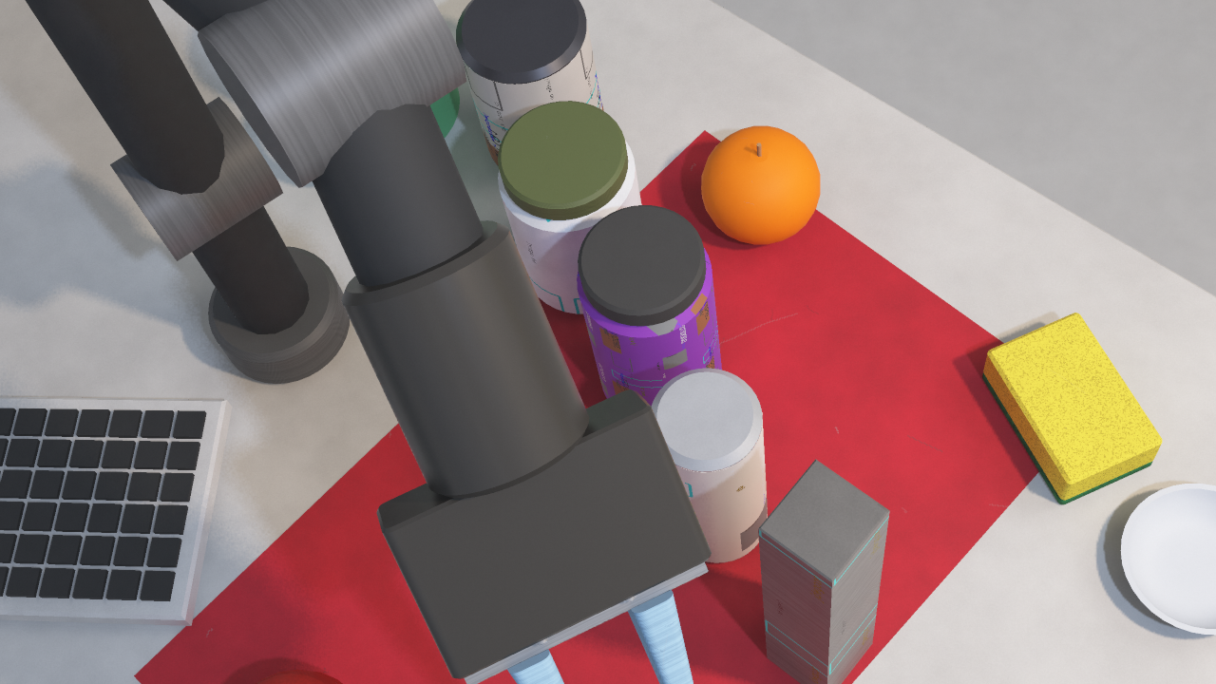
I want to know how far the can at (524, 59) is from the camera. Measure in cm.
=> 88.7 cm
How much distance separates the camera from the spot at pixel (739, 434) (cm)?
=> 74.4 cm
Find the depth of the spot at pixel (201, 20). Measure in cm.
=> 50.6 cm
Depth to the sponge at (1071, 408), please. Measure in cm.
=> 84.2 cm
Report the point-to-point distance between the can at (524, 59) and the sponge at (1071, 408). Measure in cm.
=> 34.7 cm
